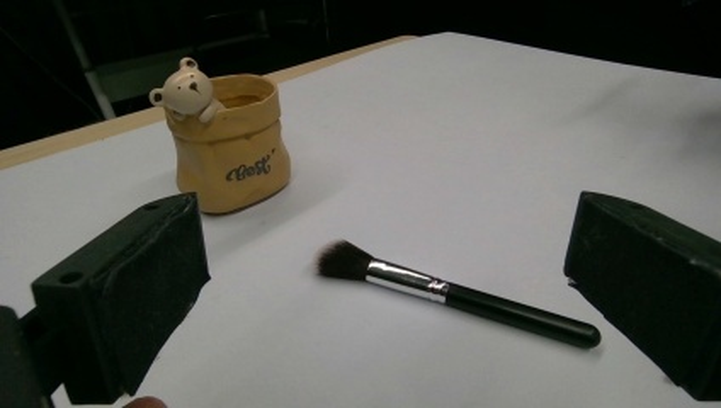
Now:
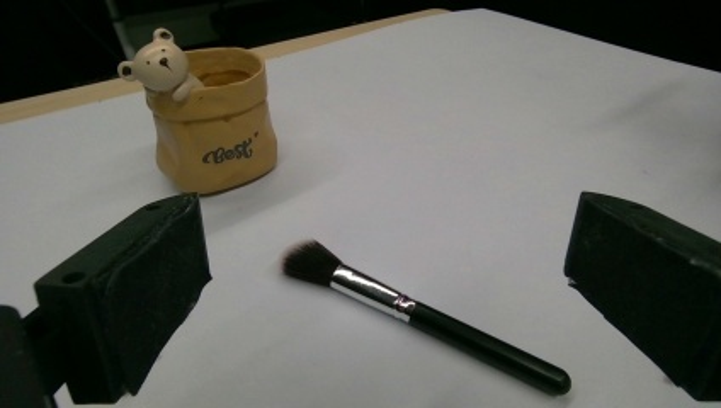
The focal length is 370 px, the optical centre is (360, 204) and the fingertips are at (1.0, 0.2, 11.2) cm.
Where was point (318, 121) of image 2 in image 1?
[321, 139]
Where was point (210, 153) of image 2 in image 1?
[232, 171]
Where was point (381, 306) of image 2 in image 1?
[417, 292]
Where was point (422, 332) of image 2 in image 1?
[458, 309]
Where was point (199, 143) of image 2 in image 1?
[223, 162]
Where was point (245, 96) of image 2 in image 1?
[264, 114]
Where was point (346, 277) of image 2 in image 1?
[380, 269]
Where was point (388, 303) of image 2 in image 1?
[423, 287]
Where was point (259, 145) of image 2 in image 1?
[276, 161]
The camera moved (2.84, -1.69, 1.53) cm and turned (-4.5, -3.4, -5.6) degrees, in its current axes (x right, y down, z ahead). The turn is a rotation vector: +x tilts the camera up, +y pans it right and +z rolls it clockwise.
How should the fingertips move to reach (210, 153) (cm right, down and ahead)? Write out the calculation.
In image 1: (232, 171)
Lens distortion: small
Corrected for the turn = (232, 171) rotated by (4.5, 3.4, 5.6) degrees = (260, 131)
Shift in x = 260 - 210 = 50 px
Pixels from centre = 260 - 360 = -100 px
Depth = (focal length * move right - pixels from centre * move ahead) / shift = (370 * 2.84 - (-100) * 1.53) / 50 = (1050.8 - (-153)) / 50 = 1203.8 / 50 = 24.1 cm
Right of the camera = (x - centre x) * depth / focal length = (210 - 360) * 24.1 / 370 = -9.8 cm
Down from the camera = (y - centre y) * depth / focal length = (153 - 204) * 24.1 / 370 = -3.3 cm
From the fingertips = (right, down, depth) - fingertips = (-9.8, -3.3, 24.1) - (1.0, 0.2, 11.2) = (-10.8, -3.5, 12.9) cm
Would the fingertips close on that exact spot? no
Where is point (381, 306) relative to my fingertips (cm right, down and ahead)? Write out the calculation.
In image 1: (417, 292)
Lens distortion: small
Corrected for the turn = (417, 292) rotated by (4.5, 3.4, 5.6) degrees = (431, 269)
Shift in x = 431 - 381 = 50 px
Pixels from centre = 431 - 360 = 71 px
Depth = (focal length * move right - pixels from centre * move ahead) / shift = (370 * 2.84 - 71 * 1.53) / 50 = (1050.8 - 108.63) / 50 = 942.17 / 50 = 18.8 cm
Right of the camera = (x - centre x) * depth / focal length = (381 - 360) * 18.8 / 370 = 1.1 cm
Down from the camera = (y - centre y) * depth / focal length = (306 - 204) * 18.8 / 370 = 5.2 cm
From the fingertips = (right, down, depth) - fingertips = (1.1, 5.2, 18.8) - (1.0, 0.2, 11.2) = (0.1, 5.0, 7.6) cm
Would the fingertips close on that exact spot? no
